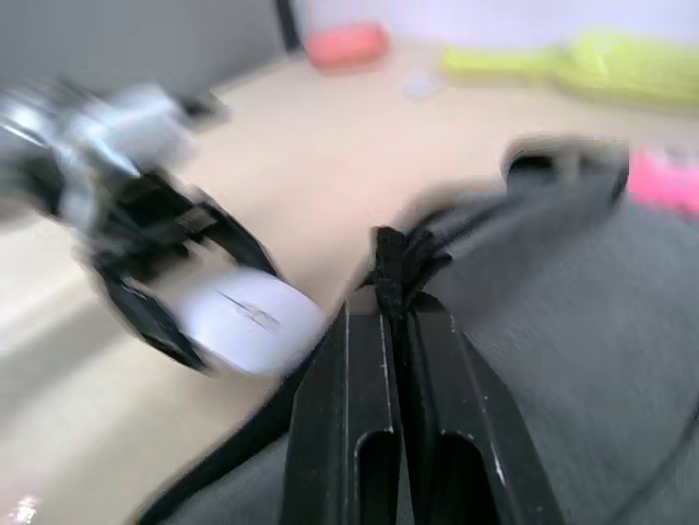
Q1. Distance of the surface at (83,152) from the lens?
(A) 1641 mm (B) 185 mm (C) 382 mm (D) 792 mm
A1. B

Q2. between the surface at (418,283) and the surface at (465,381) which is further from camera
(A) the surface at (418,283) (B) the surface at (465,381)
A2. A

Q3. Kindly provide the distance between the surface at (83,152) and the surface at (465,381).
(A) 113 mm (B) 319 mm (C) 537 mm (D) 190 mm
A3. D

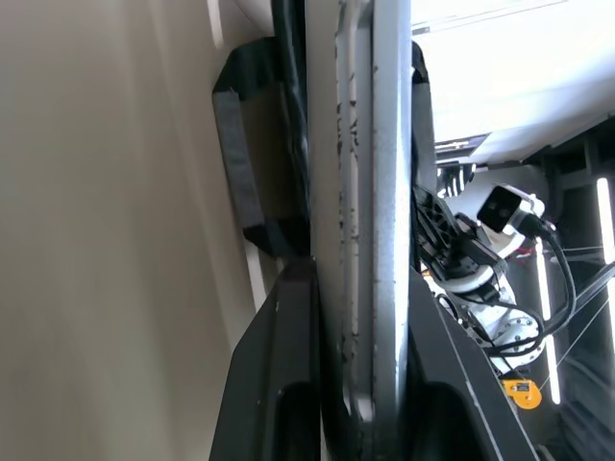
Q4. Distance of the surface at (243,367) from the lens?
(A) 62 mm (B) 120 mm
A4. A

Q5. between the surface at (322,322) and the surface at (141,63) which is further from camera
(A) the surface at (141,63) (B) the surface at (322,322)
A5. A

Q6. Kindly provide the distance between the surface at (489,339) and the surface at (332,352).
(A) 942 mm (B) 1393 mm (C) 430 mm (D) 637 mm
A6. C

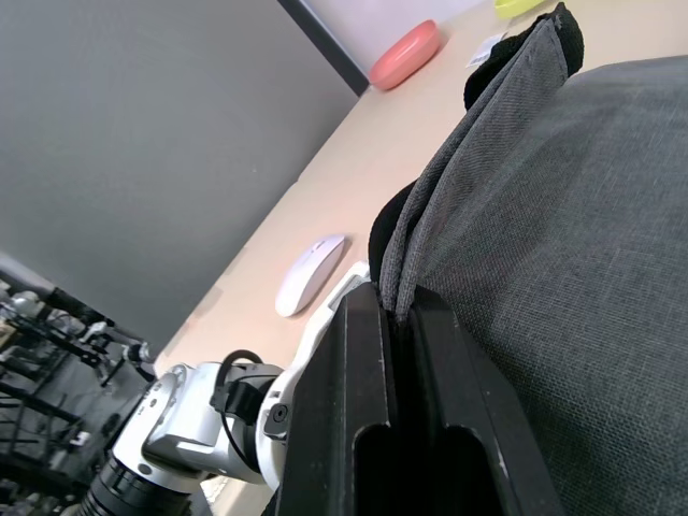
Q7. Distance of the surface at (606,274) from the lens?
(A) 60 mm (B) 101 mm
A7. B

Q8. between the surface at (531,70) and the surface at (591,420) which is further from camera
(A) the surface at (591,420) (B) the surface at (531,70)
A8. B

Q9. Kindly provide the distance between the surface at (549,65) and the surface at (441,275).
(A) 31 mm (B) 16 mm (C) 61 mm (D) 8 mm
A9. C

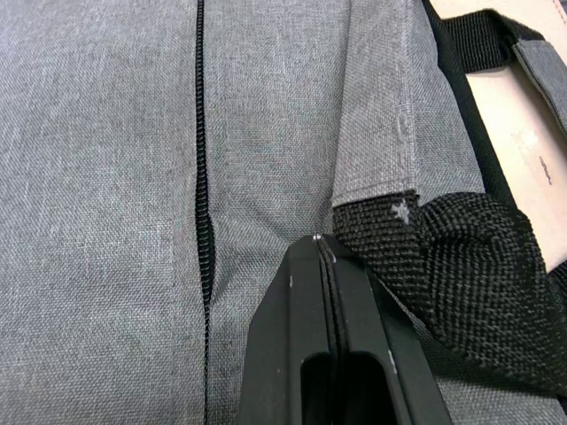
Q10. Distance of the surface at (252,334) from the lens?
(A) 36 mm (B) 65 mm
A10. B

Q11. Kindly provide the distance between the surface at (252,334) and the surface at (224,312).
(A) 13 mm (B) 54 mm (C) 107 mm (D) 27 mm
A11. D

